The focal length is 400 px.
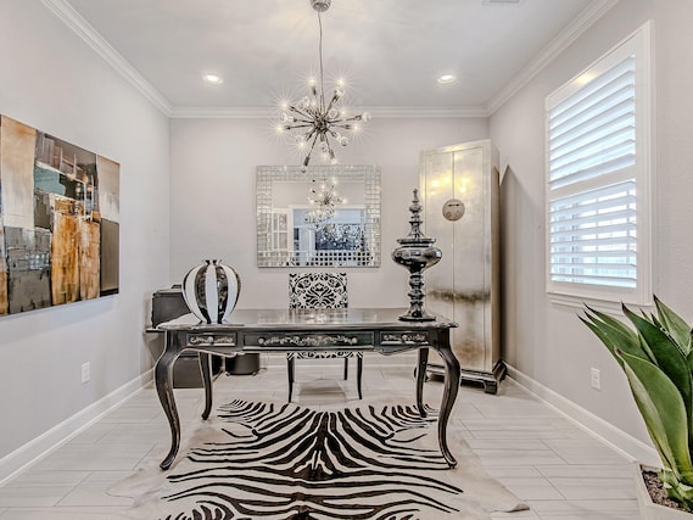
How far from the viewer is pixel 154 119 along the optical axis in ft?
12.5

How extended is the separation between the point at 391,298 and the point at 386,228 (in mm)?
748

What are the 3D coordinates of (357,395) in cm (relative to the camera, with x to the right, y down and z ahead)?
(9, 112, 334)

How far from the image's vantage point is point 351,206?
4210 millimetres

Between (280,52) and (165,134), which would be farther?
(165,134)

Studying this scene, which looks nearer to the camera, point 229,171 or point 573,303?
point 573,303

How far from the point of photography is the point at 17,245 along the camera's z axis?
2033 millimetres

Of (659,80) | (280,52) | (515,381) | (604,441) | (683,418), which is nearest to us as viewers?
(683,418)

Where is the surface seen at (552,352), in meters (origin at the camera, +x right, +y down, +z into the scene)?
(1.54, 0.69, 3.07)

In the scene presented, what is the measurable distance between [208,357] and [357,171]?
241 cm

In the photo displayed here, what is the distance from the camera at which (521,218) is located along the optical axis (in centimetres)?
347

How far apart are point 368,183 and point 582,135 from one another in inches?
81.0

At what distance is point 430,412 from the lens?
117 inches

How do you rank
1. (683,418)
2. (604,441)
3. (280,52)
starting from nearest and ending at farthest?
(683,418), (604,441), (280,52)

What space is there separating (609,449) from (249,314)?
7.43ft

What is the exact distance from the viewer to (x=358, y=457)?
2264mm

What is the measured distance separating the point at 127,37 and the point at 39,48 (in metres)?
0.65

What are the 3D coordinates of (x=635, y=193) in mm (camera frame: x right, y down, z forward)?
(1552, -360, 2221)

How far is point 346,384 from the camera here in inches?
145

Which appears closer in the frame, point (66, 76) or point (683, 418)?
point (683, 418)

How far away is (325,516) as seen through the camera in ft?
5.70

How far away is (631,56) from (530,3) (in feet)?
2.22

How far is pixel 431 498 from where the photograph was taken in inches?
73.6
